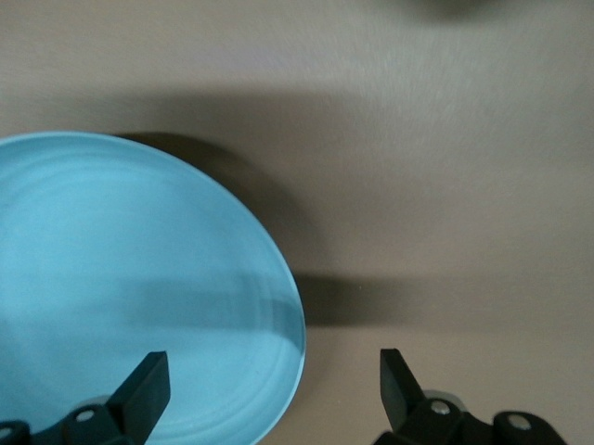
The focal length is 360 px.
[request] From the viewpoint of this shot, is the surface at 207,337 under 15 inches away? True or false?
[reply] True.
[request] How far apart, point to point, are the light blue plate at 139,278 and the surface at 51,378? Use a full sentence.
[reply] The estimated distance from the surface at 51,378 to the light blue plate at 139,278 is 3.6 inches.
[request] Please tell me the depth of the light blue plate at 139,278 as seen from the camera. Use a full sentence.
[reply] From where the picture was taken, the light blue plate at 139,278 is about 7.5 inches away.
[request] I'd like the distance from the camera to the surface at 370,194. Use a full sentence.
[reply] In camera coordinates, the surface at 370,194 has a depth of 6.9 inches.
